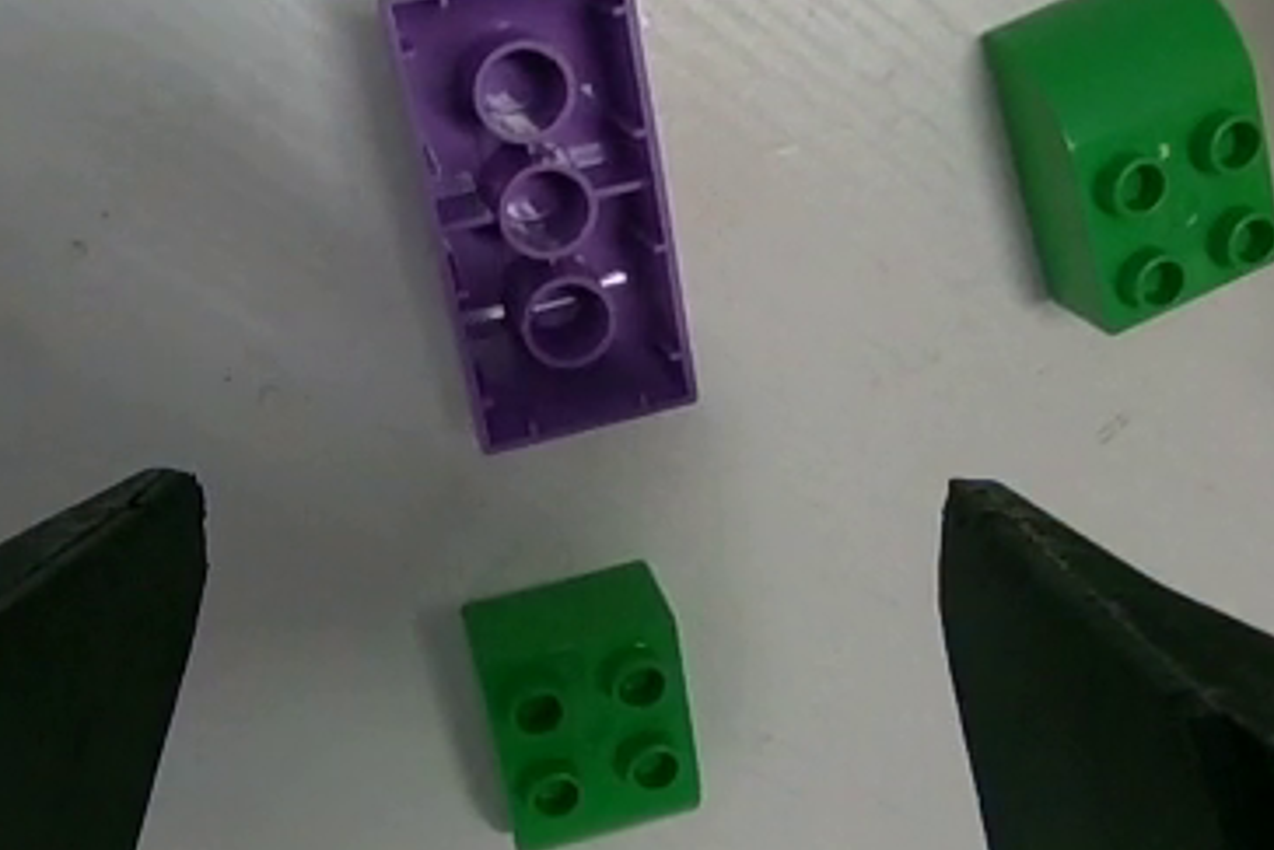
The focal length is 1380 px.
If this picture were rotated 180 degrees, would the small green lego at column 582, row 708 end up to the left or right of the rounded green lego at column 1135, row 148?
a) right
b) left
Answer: a)
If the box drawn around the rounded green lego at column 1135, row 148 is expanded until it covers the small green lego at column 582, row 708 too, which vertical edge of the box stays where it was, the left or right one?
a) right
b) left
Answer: a)
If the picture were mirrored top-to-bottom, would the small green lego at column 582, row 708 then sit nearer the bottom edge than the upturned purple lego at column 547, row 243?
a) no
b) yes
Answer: a)
